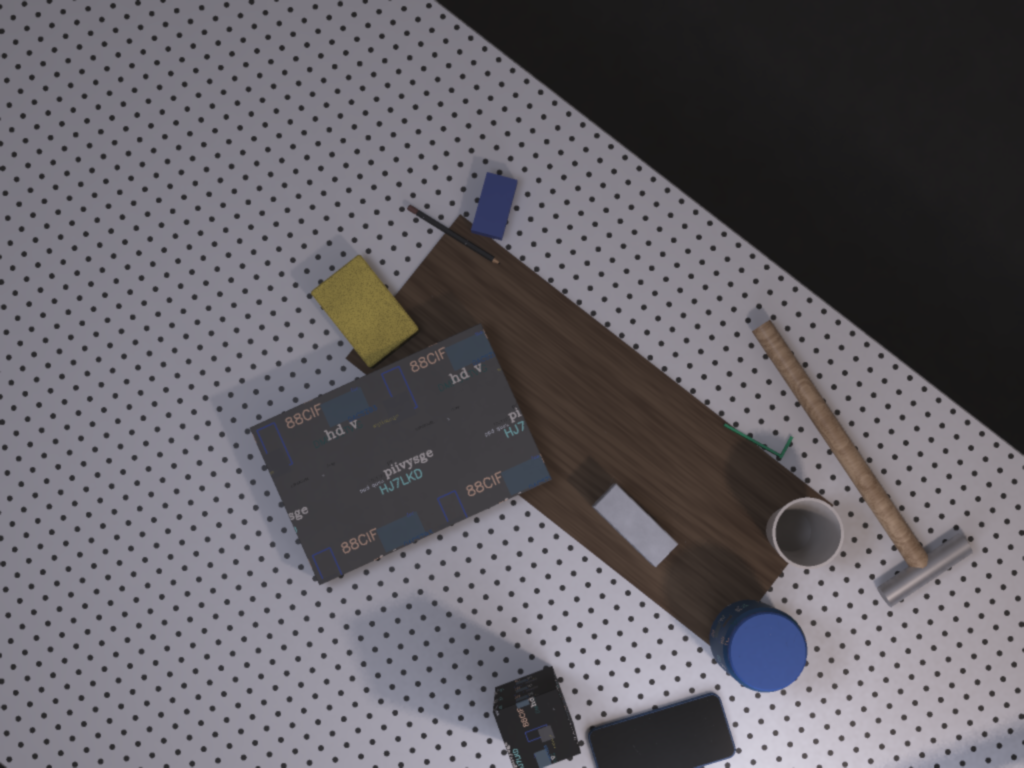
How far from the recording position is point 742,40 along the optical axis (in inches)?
99.86

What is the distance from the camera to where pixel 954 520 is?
1793 mm

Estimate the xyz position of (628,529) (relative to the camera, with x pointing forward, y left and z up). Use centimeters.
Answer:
(173.7, -12.8, -16.0)

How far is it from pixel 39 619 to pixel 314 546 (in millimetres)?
332

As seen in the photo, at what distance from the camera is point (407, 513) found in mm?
1742

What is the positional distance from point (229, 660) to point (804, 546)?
25.98 inches

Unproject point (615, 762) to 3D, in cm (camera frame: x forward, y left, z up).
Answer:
(176.8, -11.5, -42.2)

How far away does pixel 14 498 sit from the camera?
179.7 cm

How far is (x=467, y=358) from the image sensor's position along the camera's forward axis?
1.754 meters

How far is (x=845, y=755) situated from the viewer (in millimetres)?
1776

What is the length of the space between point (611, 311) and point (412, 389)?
248 millimetres

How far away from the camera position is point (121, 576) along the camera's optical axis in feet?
5.877

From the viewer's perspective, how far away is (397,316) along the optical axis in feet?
5.834

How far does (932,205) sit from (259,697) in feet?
4.465
